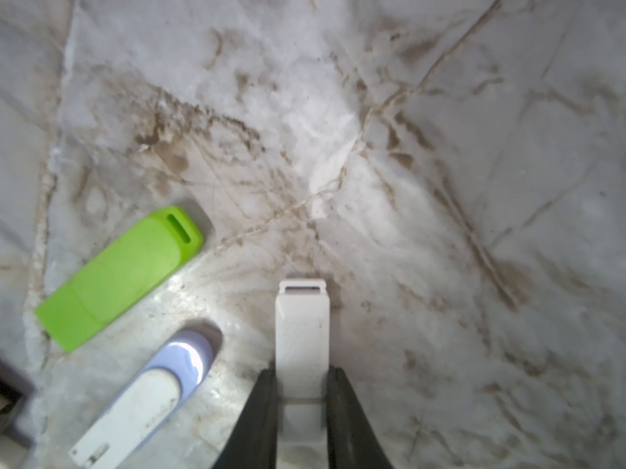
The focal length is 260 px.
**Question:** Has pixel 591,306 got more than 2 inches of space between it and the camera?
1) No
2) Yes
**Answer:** 2)

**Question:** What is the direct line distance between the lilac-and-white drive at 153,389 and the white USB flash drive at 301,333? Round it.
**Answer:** 2 inches

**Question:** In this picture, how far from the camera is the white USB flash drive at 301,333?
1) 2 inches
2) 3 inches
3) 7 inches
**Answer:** 2)

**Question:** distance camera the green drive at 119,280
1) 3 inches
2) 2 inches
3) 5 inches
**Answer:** 1)

